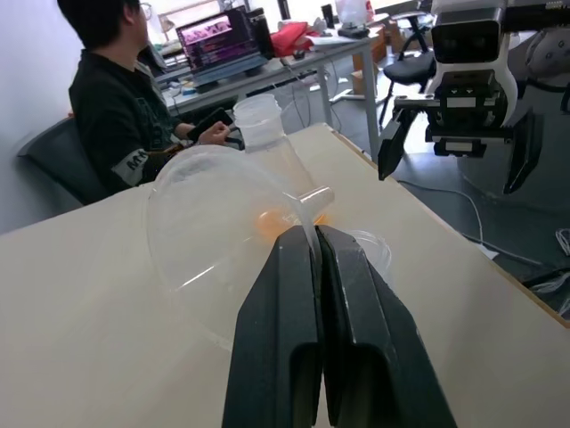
How far is the spot at pixel x=488, y=288 from where the picture was taken?
About 29.9 centimeters
how much further is the spot at pixel x=441, y=81 than the spot at pixel x=307, y=248 from the cam
About 18.5 centimeters
Give me the range from the camera to the spot at pixel x=340, y=262.
About 7.3 centimeters
Find the distance between the spot at pixel x=307, y=248 and the spot at pixel x=488, y=288.
About 28.4 centimeters
What distance separates the spot at pixel x=118, y=119 from the camera?
About 86.8 centimeters
Depth of the spot at pixel x=134, y=93 from the viewer?
About 95.1 centimeters
Estimate the camera's range to the spot at pixel x=96, y=23.
About 86.8 centimeters
I want to know how far the spot at pixel x=340, y=262 is from the spot at pixel x=134, y=93.
About 103.1 centimeters
